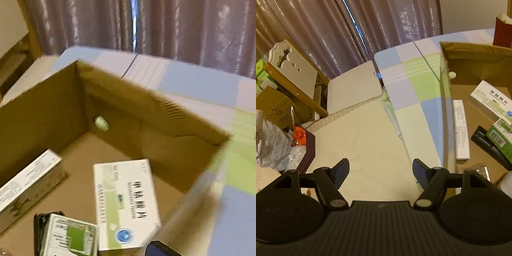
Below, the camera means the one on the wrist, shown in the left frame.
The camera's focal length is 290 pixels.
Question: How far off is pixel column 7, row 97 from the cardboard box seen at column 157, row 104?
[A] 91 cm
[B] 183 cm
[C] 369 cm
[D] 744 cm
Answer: [A]

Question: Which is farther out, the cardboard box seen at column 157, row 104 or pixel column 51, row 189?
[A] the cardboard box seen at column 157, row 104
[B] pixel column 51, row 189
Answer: [B]

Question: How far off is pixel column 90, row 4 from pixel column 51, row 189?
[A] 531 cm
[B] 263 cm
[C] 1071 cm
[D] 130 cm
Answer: [D]

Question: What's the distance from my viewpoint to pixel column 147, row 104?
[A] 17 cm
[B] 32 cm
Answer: [B]

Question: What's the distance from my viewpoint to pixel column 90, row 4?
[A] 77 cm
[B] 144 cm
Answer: [B]

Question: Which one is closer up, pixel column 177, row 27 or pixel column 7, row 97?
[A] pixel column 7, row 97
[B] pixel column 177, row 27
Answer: [A]

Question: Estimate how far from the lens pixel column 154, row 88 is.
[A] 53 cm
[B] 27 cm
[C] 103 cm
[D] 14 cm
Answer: [A]

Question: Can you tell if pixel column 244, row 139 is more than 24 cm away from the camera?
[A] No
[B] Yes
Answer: [B]

